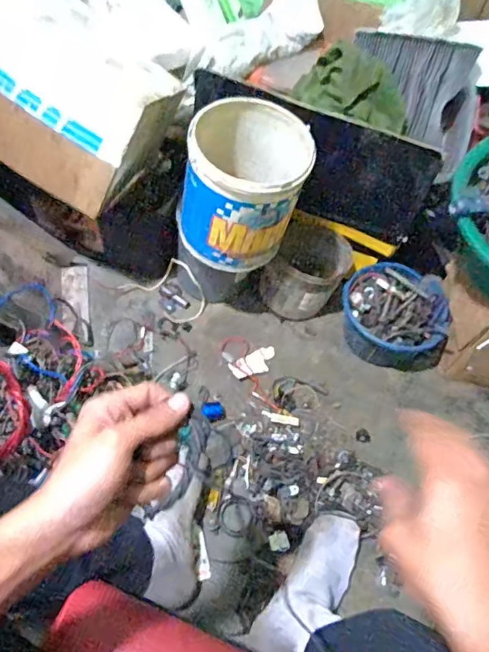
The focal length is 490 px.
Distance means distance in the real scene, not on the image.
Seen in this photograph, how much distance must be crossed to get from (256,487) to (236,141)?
1.819ft

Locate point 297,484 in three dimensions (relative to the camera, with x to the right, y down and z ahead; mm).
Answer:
(85, 258, 788)

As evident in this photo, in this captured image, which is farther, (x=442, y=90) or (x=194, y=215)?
(x=442, y=90)

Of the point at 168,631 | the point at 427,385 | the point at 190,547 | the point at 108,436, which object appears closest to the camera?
the point at 108,436

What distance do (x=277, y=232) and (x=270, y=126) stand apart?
158mm

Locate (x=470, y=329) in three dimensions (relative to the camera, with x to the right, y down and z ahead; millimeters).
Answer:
(377, 9, 857)

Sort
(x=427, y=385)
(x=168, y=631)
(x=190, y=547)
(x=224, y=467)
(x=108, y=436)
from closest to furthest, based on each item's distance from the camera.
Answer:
(x=108, y=436) < (x=168, y=631) < (x=190, y=547) < (x=224, y=467) < (x=427, y=385)

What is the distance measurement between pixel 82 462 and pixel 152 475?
0.052 metres

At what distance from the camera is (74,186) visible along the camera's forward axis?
739mm

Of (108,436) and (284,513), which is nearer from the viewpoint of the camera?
(108,436)

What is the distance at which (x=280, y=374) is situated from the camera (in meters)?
0.923

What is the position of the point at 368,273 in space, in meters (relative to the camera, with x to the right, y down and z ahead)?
(0.232, -0.097, 0.953)

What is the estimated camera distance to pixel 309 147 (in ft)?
2.520

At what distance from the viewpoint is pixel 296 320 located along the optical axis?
0.975 meters

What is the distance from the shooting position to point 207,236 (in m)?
0.769

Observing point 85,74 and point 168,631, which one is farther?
point 85,74

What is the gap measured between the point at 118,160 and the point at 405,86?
0.496 m

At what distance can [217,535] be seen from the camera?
29.73 inches

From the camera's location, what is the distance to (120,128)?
0.704m

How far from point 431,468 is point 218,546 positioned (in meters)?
0.514

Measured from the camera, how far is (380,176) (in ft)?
2.837

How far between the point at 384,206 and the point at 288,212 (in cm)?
23.2

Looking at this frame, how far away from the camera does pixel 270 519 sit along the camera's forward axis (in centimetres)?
76.5
